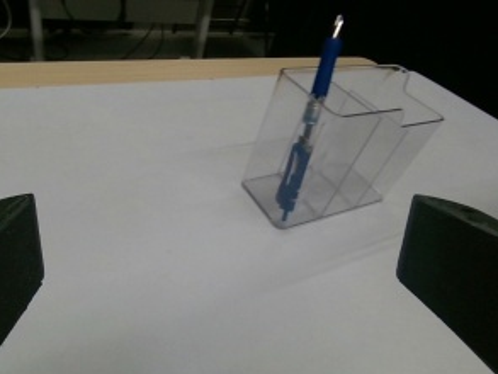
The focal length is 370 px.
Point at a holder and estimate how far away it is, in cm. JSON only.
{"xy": [354, 145], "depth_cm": 24.3}
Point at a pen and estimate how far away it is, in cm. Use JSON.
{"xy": [306, 128], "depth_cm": 23.7}
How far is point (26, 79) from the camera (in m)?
0.411
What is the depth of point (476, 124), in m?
0.502
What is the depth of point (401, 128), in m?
0.258
